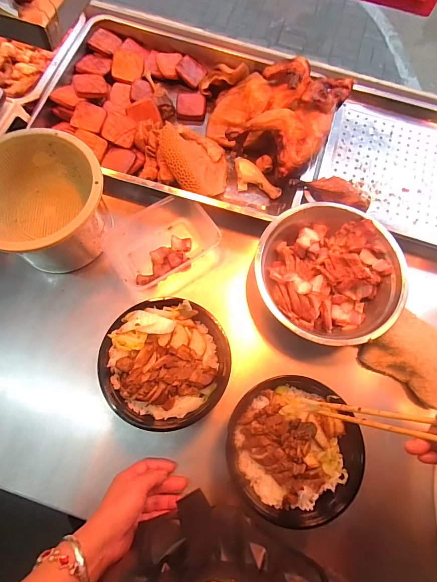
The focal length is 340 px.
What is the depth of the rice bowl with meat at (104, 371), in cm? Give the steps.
Edge pixels: (164, 297), (164, 432)
Physical span ≈ 18.4 cm
Span in pixels = 432 - 297 = 135 px
Distance = focal length * physical span / span in pixels = 340 * 18.4 / 135 = 46.3 cm
